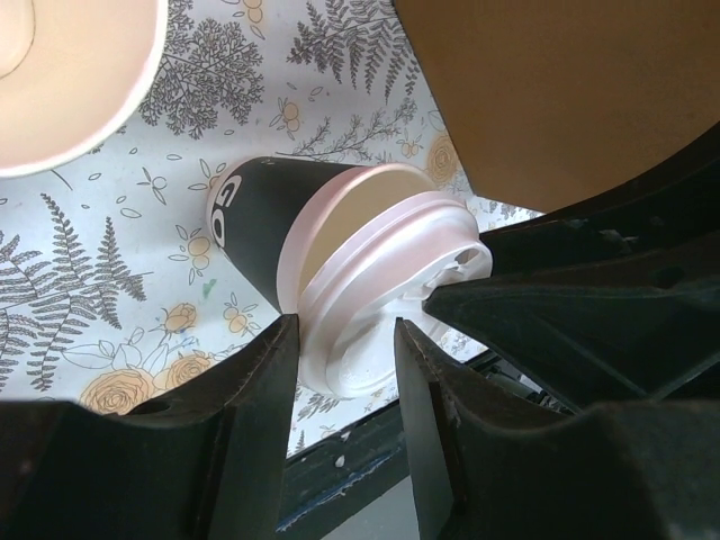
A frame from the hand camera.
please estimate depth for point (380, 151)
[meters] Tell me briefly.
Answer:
Point (380, 151) sits about 0.315 m away.
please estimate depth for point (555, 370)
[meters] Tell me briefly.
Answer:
Point (555, 370) sits about 0.166 m away.
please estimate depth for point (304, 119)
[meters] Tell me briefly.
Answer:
Point (304, 119) sits about 0.266 m away.
